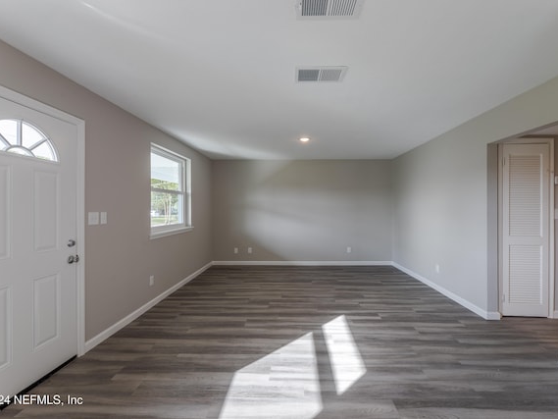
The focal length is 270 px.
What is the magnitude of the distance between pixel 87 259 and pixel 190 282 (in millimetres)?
2448

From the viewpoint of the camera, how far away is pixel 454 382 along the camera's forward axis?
2.01 meters

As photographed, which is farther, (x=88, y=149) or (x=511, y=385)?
(x=88, y=149)

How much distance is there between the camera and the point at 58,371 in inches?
88.7

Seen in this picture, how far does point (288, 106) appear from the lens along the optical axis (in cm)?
290

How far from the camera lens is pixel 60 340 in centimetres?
229

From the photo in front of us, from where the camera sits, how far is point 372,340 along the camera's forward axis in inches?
104

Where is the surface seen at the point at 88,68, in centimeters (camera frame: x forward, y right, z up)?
(216, -148, 110)

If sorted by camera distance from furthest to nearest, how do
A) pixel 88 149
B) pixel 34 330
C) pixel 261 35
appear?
1. pixel 88 149
2. pixel 34 330
3. pixel 261 35

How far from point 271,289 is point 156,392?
8.29 ft

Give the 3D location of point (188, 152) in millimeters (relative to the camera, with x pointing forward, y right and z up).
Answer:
(4871, -1597, 1014)

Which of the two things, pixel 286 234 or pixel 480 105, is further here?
pixel 286 234

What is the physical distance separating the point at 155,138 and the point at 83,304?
2.21 meters

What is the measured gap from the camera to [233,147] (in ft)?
16.0

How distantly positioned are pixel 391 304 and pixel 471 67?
2.88 m

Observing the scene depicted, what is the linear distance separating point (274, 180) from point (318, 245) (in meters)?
1.81

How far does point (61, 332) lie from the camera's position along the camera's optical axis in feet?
7.52

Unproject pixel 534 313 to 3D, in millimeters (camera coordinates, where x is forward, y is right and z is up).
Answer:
(3115, 3069, -1244)

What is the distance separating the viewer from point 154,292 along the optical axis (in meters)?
3.71

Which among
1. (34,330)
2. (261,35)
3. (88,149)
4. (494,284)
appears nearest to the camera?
(261,35)

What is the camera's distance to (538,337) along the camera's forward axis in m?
2.67

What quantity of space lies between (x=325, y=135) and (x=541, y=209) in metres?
2.84

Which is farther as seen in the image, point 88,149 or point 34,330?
point 88,149
